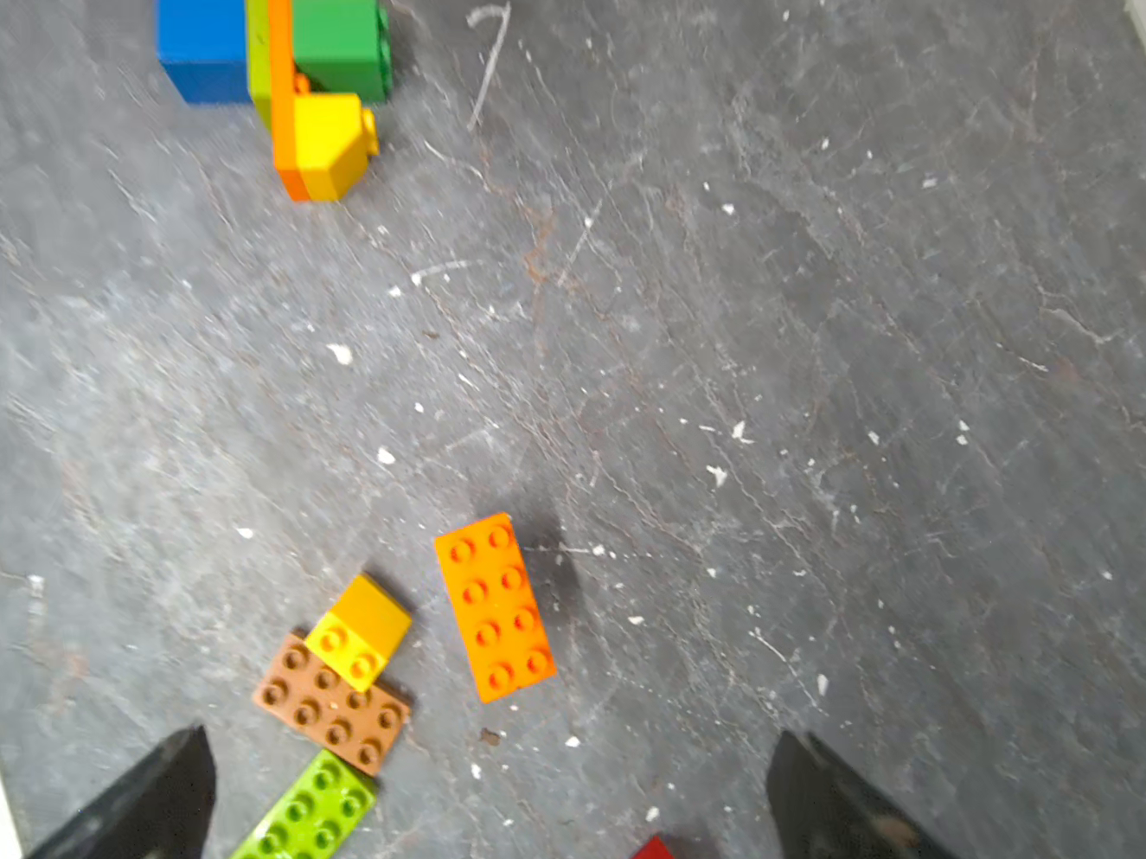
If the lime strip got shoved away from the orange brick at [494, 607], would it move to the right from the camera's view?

No

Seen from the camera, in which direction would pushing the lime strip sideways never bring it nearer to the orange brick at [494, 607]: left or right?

Left

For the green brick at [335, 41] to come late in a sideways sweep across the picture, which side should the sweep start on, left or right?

Right

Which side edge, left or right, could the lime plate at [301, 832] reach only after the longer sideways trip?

Right

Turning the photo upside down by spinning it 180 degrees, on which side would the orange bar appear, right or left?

Right

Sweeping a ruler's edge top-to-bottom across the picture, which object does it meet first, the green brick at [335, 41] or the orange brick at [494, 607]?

The green brick

